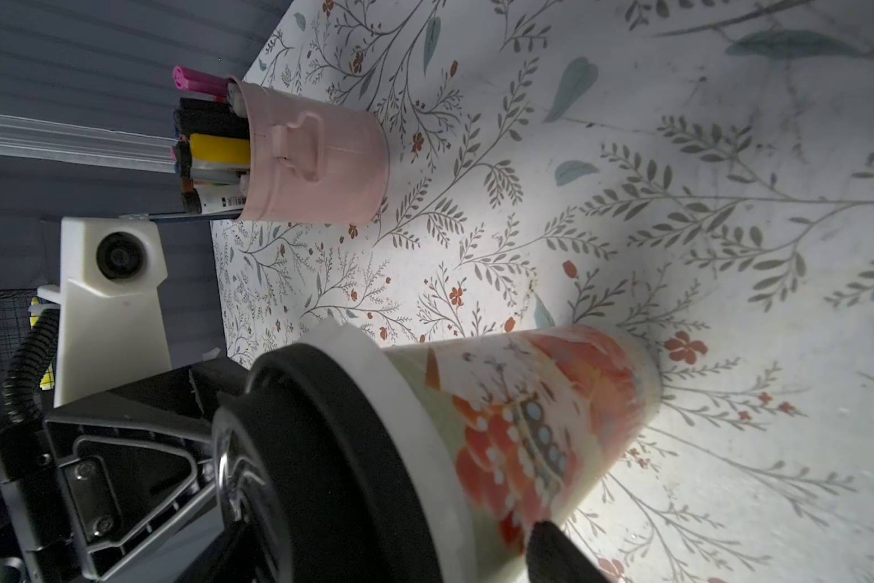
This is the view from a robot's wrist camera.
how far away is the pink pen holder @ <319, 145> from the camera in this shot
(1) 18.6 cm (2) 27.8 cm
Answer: (2) 27.8 cm
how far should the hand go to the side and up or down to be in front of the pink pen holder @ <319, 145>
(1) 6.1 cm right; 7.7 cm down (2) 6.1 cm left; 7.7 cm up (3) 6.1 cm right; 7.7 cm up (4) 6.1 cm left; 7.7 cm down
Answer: (2) 6.1 cm left; 7.7 cm up
